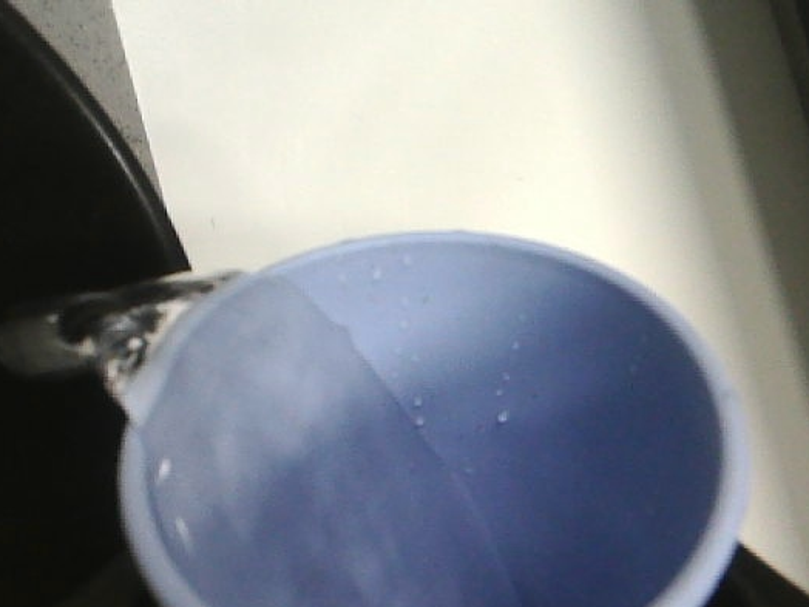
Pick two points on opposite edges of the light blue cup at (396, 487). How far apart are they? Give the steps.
True size ~ 8.6 cm
Endpoints: (121, 487), (744, 487)
Apparent size = 744 - 121 = 623 px
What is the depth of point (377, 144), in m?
0.376
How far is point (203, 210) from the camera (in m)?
0.414
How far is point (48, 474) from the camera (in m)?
0.210
